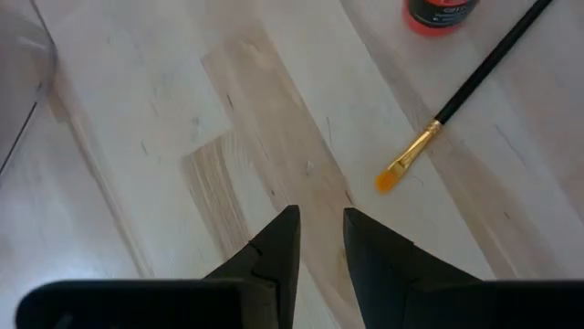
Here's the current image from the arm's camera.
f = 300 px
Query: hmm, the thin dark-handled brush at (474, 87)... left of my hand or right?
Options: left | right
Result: right
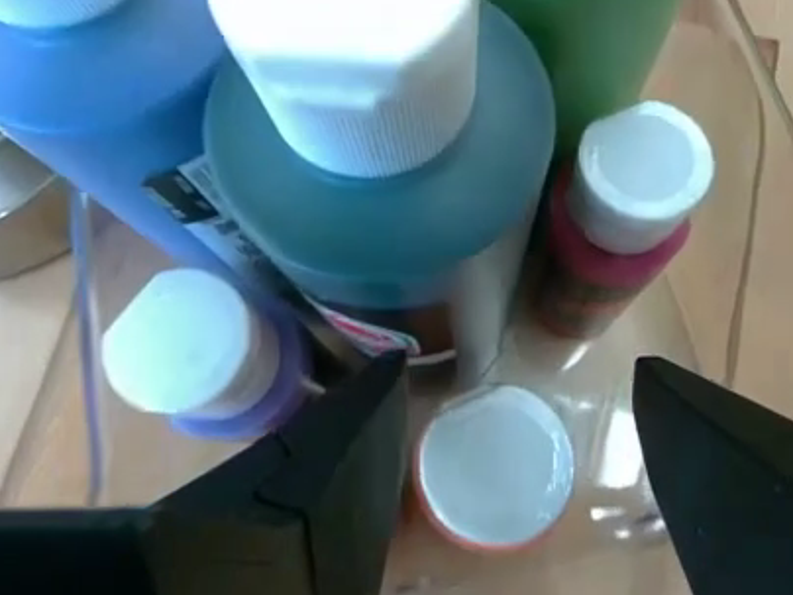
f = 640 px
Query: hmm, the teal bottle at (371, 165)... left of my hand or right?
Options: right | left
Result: left
